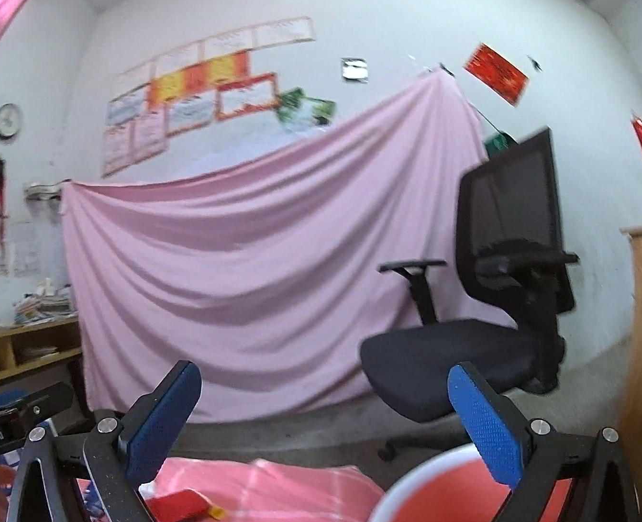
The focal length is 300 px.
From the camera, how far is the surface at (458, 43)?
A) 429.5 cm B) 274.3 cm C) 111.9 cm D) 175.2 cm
C) 111.9 cm
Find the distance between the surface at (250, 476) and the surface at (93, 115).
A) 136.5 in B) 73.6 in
B) 73.6 in
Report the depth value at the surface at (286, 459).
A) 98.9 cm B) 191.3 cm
A) 98.9 cm
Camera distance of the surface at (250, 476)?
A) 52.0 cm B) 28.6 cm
B) 28.6 cm
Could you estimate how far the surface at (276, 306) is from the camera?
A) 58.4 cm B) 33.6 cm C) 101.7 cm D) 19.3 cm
C) 101.7 cm
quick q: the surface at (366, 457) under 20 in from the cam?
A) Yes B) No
B) No
